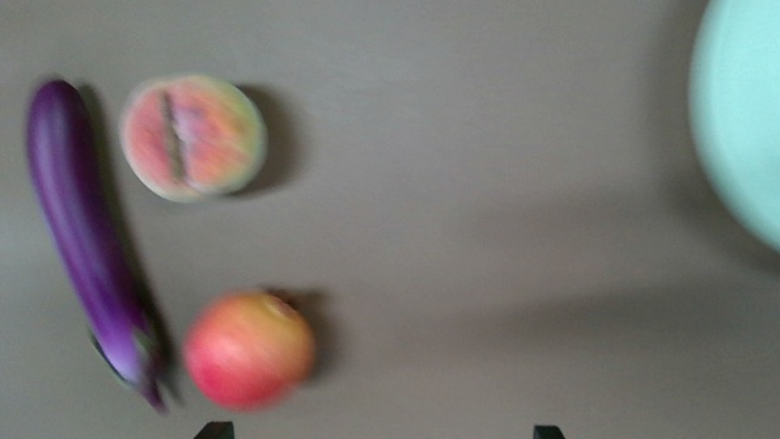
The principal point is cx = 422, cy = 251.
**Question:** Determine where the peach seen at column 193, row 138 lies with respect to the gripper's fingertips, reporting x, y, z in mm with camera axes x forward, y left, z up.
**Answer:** (128, 122, 125)

